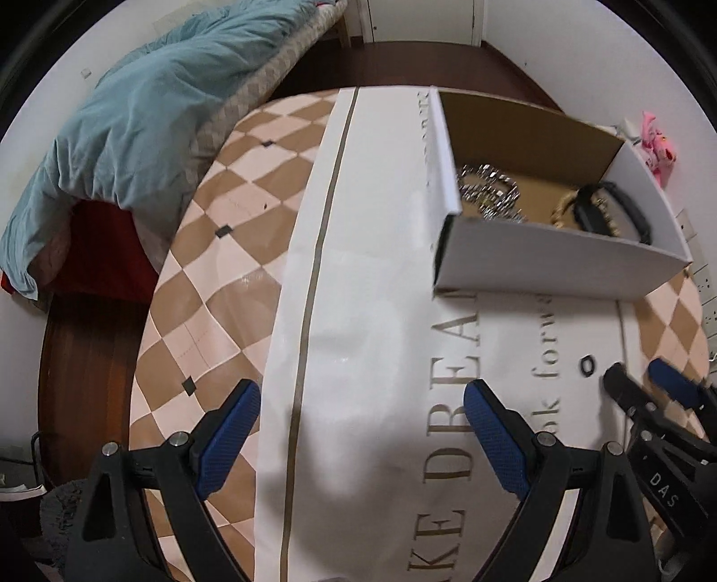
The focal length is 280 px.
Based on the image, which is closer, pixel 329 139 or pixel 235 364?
pixel 235 364

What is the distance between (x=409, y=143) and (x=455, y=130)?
0.187 feet

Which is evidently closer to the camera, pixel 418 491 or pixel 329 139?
pixel 418 491

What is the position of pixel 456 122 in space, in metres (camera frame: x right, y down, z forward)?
(0.071, -0.134, 0.160)

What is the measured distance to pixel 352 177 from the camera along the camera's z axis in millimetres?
205

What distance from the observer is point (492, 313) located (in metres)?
0.15

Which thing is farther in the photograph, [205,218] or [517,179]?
[205,218]

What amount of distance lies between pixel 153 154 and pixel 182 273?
6.13 inches

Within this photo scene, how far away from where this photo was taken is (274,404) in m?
0.15

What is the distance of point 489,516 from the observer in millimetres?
109

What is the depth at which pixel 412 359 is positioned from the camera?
0.491ft

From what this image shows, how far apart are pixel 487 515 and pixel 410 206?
0.21m

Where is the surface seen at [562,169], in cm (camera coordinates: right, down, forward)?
(17.7, -11.9, 16.9)

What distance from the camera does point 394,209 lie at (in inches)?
7.41

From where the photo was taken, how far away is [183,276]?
19.2 cm

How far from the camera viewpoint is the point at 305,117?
254 mm

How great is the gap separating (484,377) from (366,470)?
0.272 feet

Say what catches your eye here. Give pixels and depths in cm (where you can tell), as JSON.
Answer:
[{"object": "white cardboard box", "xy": [559, 264], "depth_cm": 11.5}, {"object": "gold bracelet", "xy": [562, 210]}, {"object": "black band", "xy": [614, 207]}, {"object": "teal blanket", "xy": [134, 117]}, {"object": "mat", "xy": [371, 278], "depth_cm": 17.0}]
